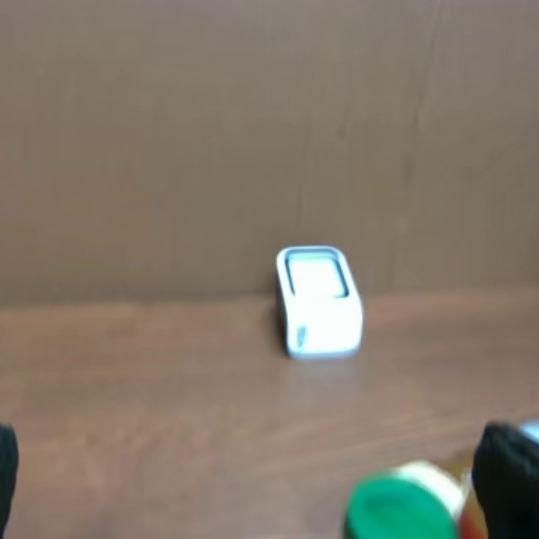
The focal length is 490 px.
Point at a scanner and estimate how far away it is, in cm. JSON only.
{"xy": [319, 300], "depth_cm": 58.0}
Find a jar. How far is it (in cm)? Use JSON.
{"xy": [399, 508], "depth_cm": 31.1}
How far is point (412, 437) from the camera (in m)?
0.47
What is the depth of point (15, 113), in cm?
58.4
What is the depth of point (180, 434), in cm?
47.2
